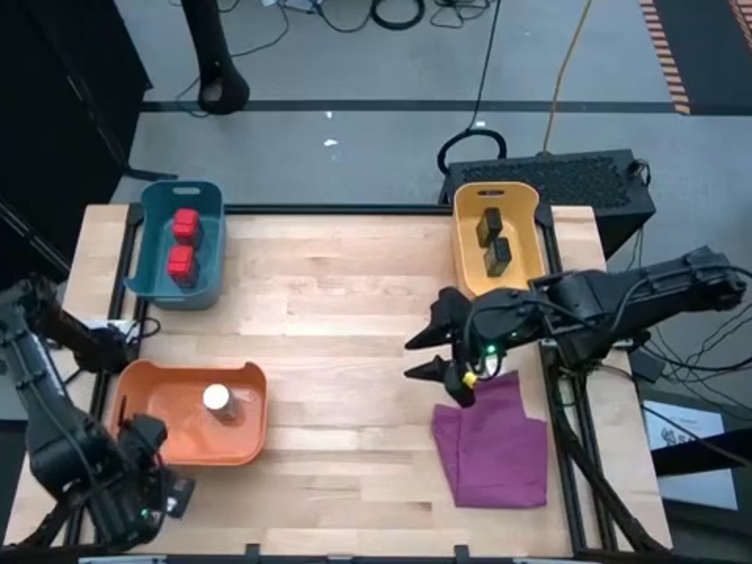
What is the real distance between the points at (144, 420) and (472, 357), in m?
0.468
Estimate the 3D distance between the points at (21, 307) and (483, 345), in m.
0.588
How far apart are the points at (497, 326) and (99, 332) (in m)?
0.688
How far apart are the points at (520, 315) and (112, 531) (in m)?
0.515
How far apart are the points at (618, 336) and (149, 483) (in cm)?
76.8
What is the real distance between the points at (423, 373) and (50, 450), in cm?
47.4
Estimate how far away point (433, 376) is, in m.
0.718
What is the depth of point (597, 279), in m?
0.622
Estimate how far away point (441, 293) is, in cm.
75.9
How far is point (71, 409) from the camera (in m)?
0.552
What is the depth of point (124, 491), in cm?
57.7
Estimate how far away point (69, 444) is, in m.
0.532
